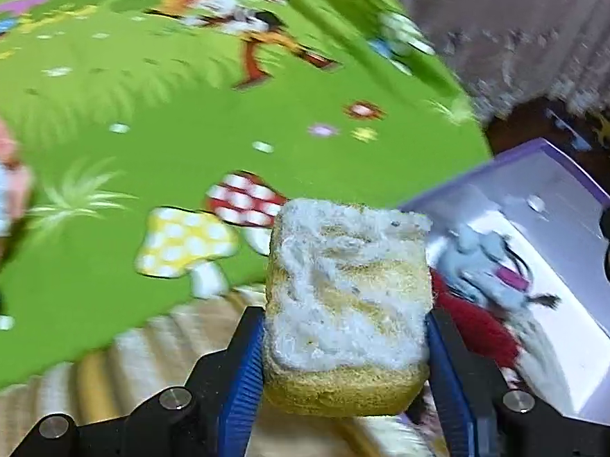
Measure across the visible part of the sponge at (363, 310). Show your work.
Real size ≈ 4.4 cm
Opposite edges: (267, 304), (425, 314)
Size in the image = √((425 − 267)² + (314 − 304)²) = 158 px
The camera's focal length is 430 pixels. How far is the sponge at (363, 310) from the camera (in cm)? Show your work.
Distance = focal length × real size ÷ size in the image = 430 × 4.4 ÷ 158 = 12.0 cm
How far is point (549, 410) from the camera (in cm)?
7.3
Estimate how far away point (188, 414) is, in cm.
7.3
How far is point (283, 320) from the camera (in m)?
0.111
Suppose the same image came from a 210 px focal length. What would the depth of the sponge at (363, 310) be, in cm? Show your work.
Distance = focal length × real size ÷ size in the image = 210 × 4.4 ÷ 158 = 5.8 cm
